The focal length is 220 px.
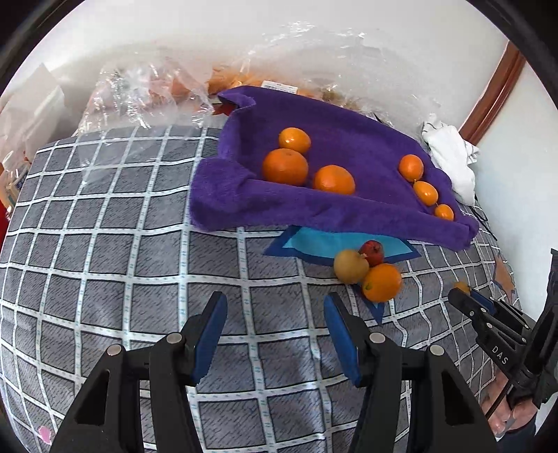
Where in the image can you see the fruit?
(462,286)

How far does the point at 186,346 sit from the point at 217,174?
0.342ft

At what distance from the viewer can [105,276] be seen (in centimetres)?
11.6

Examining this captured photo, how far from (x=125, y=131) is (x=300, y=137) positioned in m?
0.199

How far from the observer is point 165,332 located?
11.1 cm

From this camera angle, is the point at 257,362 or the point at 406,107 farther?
the point at 406,107

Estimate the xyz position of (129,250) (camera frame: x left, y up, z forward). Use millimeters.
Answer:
(107, -6, 132)

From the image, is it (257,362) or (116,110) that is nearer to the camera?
(257,362)

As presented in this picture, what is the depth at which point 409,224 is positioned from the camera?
190 millimetres

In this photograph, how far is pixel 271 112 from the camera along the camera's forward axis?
25.4 centimetres

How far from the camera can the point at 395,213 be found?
0.177 m

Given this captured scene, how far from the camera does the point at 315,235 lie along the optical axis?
7.11 inches

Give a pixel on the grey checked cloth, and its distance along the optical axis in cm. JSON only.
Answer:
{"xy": [105, 244], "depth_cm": 12.8}

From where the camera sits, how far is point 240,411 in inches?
3.86

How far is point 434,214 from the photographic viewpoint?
0.245 metres

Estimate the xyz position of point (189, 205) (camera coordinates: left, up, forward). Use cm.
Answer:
(6.1, 2.6, 14.3)

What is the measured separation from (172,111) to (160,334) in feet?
0.759

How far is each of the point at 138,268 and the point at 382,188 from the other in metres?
0.271

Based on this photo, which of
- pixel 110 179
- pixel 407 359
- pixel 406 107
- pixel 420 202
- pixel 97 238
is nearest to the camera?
pixel 407 359
